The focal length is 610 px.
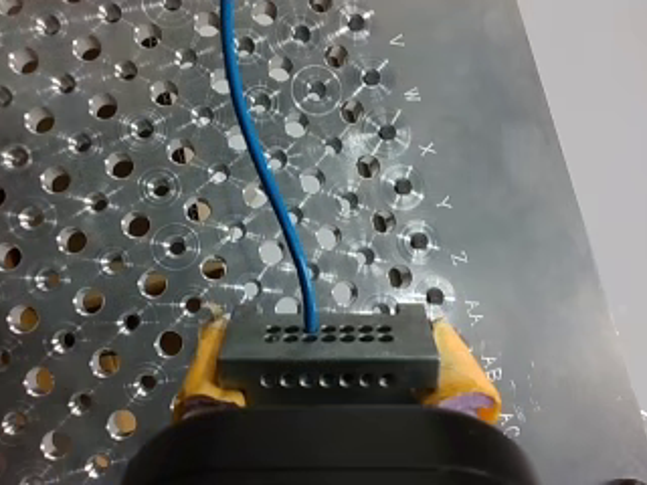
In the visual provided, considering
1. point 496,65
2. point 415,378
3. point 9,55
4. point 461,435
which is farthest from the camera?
point 496,65

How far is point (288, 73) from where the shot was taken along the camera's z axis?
212 millimetres

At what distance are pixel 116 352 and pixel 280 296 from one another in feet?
0.18

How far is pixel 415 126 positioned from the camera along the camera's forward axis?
0.22 meters

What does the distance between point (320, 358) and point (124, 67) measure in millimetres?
141

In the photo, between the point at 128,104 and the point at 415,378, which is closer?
the point at 415,378

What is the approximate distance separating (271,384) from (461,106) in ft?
0.48

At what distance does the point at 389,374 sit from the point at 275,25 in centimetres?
14.6

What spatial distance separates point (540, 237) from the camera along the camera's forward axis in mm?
219

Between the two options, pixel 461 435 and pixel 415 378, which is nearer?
pixel 461 435

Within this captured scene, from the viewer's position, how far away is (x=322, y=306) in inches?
8.02

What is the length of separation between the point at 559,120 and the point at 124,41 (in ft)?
0.52

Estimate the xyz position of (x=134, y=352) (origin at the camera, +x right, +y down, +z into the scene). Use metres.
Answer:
(-0.060, 0.035, 0.192)

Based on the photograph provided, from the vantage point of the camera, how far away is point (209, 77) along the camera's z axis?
206 mm

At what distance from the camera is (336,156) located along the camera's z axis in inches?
8.29

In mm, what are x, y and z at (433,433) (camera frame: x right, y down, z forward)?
(14, 25, 78)

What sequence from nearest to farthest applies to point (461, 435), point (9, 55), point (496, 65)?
1. point (461, 435)
2. point (9, 55)
3. point (496, 65)

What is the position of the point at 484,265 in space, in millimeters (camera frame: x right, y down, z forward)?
(57, 8, 215)

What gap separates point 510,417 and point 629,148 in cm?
11.5

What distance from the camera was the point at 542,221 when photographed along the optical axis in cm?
22.0

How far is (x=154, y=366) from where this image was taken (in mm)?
193

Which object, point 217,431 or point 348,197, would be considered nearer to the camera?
point 217,431

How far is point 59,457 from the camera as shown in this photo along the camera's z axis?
0.608 feet
